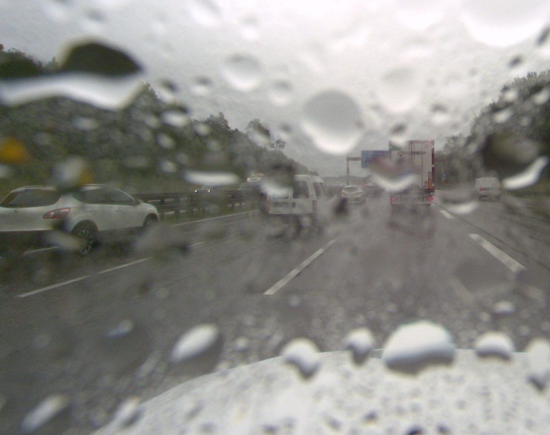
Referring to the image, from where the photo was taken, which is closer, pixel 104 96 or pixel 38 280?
pixel 38 280

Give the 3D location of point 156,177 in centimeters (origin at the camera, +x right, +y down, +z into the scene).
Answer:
(-1826, -689, 8347)

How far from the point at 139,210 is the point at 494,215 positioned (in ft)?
94.9

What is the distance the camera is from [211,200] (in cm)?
2977

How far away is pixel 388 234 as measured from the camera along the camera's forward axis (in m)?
24.5

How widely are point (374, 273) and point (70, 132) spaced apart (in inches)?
3055

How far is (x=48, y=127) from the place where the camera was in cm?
7362

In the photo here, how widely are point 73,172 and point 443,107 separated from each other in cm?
5300

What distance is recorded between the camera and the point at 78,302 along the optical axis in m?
11.4

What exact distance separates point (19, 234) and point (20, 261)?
540 mm

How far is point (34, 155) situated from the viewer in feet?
218

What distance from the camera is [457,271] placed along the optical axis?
7.15 m

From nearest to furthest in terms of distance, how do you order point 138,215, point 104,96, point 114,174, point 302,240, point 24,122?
point 138,215 < point 302,240 < point 24,122 < point 114,174 < point 104,96

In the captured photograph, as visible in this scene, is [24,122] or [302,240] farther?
[24,122]

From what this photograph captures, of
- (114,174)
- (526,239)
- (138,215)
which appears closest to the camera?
(526,239)

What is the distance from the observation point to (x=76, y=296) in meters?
11.3

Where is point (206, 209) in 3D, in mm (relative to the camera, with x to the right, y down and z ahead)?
(-3292, -502, 26352)

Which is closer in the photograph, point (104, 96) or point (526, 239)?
point (526, 239)

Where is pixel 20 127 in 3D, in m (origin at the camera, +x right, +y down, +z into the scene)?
(-29.72, -11.37, 65.53)

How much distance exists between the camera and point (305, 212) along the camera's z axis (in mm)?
14877

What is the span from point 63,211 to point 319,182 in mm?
6867

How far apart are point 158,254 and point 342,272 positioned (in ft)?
16.7

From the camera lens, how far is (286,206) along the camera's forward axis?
1500cm
